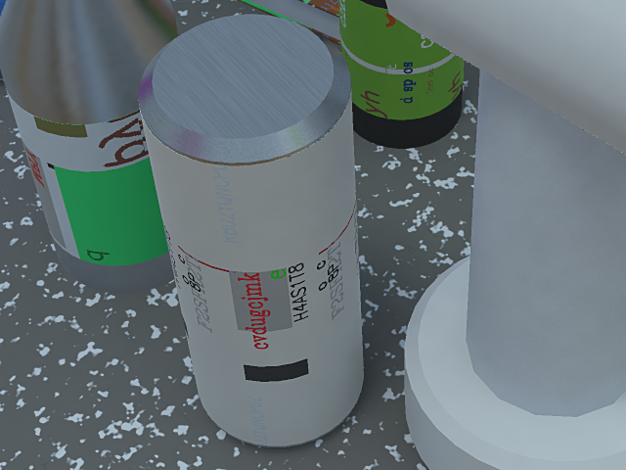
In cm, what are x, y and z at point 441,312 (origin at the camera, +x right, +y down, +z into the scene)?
(3.9, 2.3, 41.0)

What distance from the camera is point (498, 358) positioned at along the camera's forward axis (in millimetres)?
376

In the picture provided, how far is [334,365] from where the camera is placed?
398 millimetres

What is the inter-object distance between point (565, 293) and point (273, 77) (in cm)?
9.0

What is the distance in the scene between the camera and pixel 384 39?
0.465 m

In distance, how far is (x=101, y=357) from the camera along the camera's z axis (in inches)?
17.67

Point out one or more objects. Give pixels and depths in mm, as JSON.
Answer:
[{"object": "can", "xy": [260, 221], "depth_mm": 339}]

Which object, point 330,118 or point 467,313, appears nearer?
point 330,118

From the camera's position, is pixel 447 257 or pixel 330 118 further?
pixel 447 257

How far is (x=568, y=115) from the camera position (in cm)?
28.5

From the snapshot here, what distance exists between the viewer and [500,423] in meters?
0.383

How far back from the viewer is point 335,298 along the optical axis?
376mm

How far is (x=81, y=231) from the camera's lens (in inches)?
17.49

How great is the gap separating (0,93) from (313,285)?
0.221 metres

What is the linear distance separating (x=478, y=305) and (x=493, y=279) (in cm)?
1.7

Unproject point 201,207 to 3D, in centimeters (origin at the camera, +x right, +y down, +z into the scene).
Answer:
(-2.8, -0.7, 33.8)

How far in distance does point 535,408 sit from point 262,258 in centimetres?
9.2
